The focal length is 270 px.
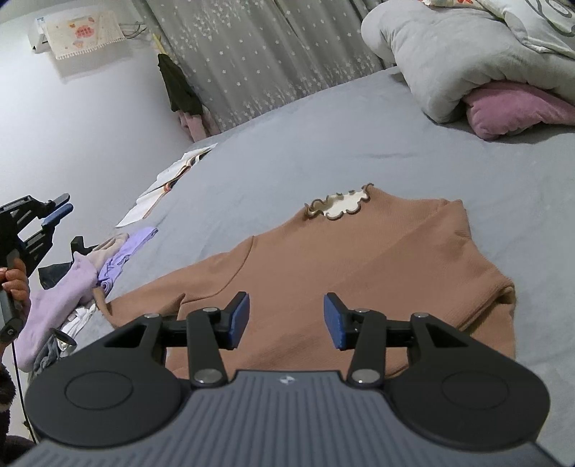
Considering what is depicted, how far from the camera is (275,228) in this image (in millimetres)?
385

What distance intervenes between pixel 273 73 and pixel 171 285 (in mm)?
2193

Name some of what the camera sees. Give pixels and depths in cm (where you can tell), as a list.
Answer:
- open book (168, 187)
- grey bed (323, 143): 60.2 cm
- frilled collar (340, 204): 35.4 cm
- grey duvet (449, 60): 30.8 cm

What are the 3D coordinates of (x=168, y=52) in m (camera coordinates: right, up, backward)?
(-1.191, 1.806, -2.010)

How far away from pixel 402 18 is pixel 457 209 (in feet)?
1.58

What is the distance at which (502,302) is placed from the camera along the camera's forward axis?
150mm

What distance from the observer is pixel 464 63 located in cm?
28.1

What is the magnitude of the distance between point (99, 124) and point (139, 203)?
1151mm

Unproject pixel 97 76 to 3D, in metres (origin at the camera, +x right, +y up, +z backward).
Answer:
(-1.633, 1.345, -1.544)

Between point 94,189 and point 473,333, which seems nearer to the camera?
point 473,333

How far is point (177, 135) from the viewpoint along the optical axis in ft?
7.55

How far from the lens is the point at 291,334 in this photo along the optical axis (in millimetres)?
230

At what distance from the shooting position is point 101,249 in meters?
0.73

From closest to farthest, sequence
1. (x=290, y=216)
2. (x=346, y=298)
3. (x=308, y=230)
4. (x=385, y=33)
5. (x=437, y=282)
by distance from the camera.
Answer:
(x=437, y=282) < (x=346, y=298) < (x=308, y=230) < (x=290, y=216) < (x=385, y=33)

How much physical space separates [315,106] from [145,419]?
3.574ft

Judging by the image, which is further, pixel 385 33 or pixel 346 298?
pixel 385 33

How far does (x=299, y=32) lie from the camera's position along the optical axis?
1.72 metres

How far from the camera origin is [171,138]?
2.24 metres
